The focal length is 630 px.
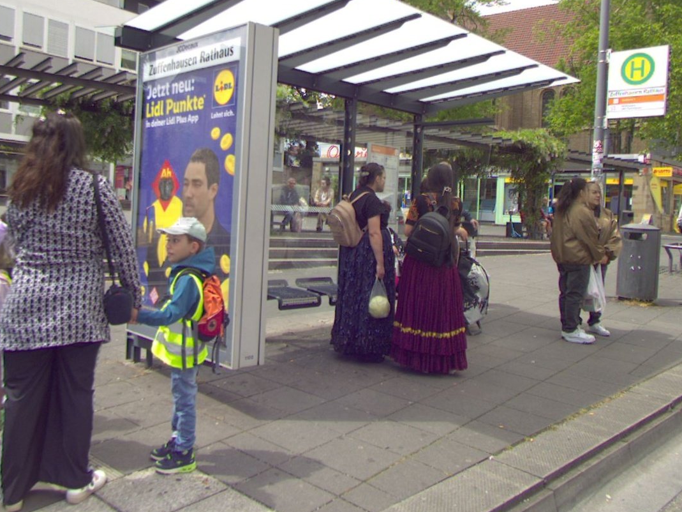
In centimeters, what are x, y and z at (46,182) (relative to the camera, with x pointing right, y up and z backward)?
(-121, 29, -249)

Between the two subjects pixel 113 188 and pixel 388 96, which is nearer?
pixel 113 188

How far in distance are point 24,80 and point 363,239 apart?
8.60m

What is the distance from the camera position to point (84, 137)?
2595 mm

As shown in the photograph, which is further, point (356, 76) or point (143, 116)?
point (356, 76)

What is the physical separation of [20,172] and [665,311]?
7.97 metres

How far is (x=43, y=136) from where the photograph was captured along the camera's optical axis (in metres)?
2.46

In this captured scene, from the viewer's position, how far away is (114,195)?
8.53ft

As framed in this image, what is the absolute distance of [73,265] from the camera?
2.59 metres

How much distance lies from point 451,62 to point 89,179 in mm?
3929

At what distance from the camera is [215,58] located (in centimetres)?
389

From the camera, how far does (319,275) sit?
601 cm

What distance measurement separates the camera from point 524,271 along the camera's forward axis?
11.7 m

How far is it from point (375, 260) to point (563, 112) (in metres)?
35.0

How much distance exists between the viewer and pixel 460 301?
656 centimetres

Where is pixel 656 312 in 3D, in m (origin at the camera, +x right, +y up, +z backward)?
(3.80, -0.64, -8.29)

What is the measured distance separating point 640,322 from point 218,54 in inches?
229

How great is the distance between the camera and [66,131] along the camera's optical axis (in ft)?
8.17

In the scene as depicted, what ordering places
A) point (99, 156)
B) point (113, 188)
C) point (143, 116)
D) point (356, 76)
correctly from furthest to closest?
point (356, 76), point (143, 116), point (99, 156), point (113, 188)

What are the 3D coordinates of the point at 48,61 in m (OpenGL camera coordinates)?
(-4.63, 2.95, -9.40)

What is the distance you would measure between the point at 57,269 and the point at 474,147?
54.9 ft

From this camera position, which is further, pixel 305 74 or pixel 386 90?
pixel 386 90

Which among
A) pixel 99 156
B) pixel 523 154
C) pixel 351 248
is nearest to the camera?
pixel 99 156
